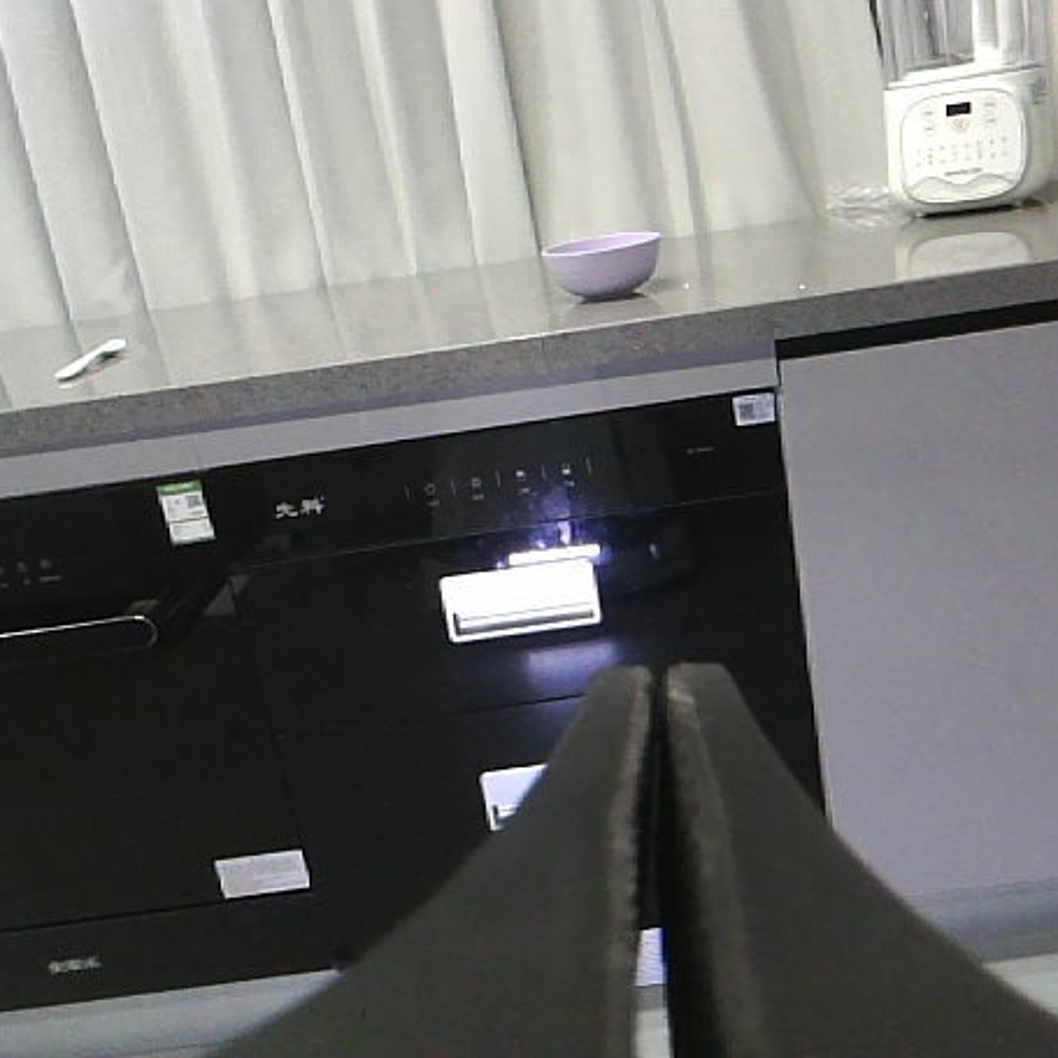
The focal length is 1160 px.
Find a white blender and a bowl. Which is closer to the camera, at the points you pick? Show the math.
White blender: at (968, 80), depth ≈ 141.0 cm
Bowl: at (601, 263), depth ≈ 126.3 cm
Comparison: 126.3 < 141.0
Closer: bowl
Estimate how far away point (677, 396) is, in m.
1.17
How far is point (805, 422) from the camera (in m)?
1.17
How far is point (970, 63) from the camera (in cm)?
143.6
